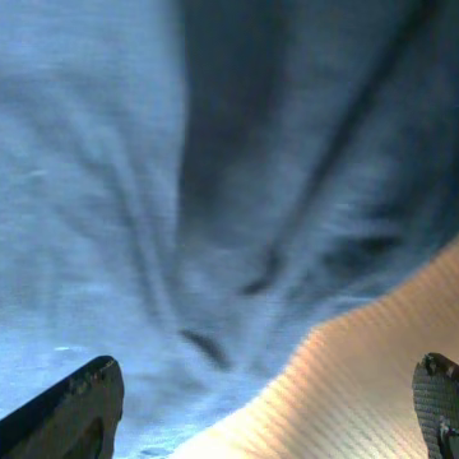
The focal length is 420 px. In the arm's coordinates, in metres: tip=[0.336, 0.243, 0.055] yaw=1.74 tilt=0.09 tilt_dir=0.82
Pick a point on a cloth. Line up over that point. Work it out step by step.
Cloth: at (166, 174)
Going straight down, the gripper lands at: (259, 248)
Offset right in the image ~ -0.030 m
Offset up in the image ~ 0.024 m
Image right, in the arm's axes = (cos(yaw), sin(yaw)) = (cos(1.74), sin(1.74)) = (-0.168, 0.986)
Image up, in the arm's axes = (-sin(yaw), cos(yaw)) = (-0.986, -0.168)
Move = offset right * image right + offset up * image up = -0.030 * (-0.168, 0.986) + 0.024 * (-0.986, -0.168) = (-0.019, -0.034) m
New position = tip + move = (0.336, 0.243) + (-0.019, -0.034) = (0.317, 0.209) m
Distance to move = sqrt((-0.019)**2 + (-0.034)**2) = 0.039 m
Lined up before the move (within 0.02 m)? 0.039 >= 0.02, so no
